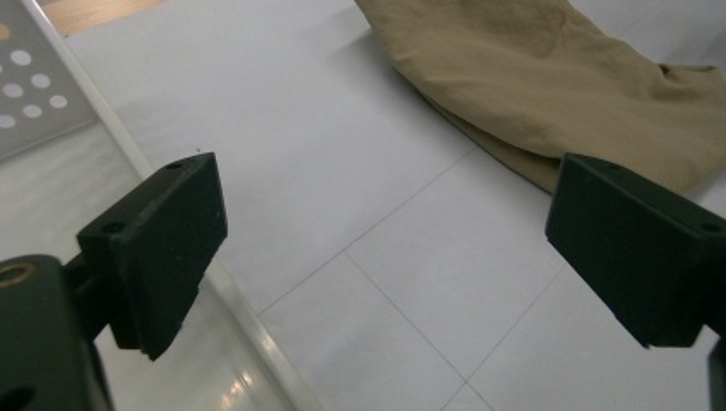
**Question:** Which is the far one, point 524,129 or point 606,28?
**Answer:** In terms of distance to the camera, between point 524,129 and point 606,28 the larger belongs to point 606,28.

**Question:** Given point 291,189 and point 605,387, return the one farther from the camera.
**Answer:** Comparing point 291,189 with point 605,387, the object at greater depth is point 291,189.

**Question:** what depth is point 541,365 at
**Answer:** The camera is separated from point 541,365 by 0.185 m.

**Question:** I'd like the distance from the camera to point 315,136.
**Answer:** From where the picture was taken, point 315,136 is about 0.260 m away.

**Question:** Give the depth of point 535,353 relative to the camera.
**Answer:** The distance from the camera to point 535,353 is 0.188 m.

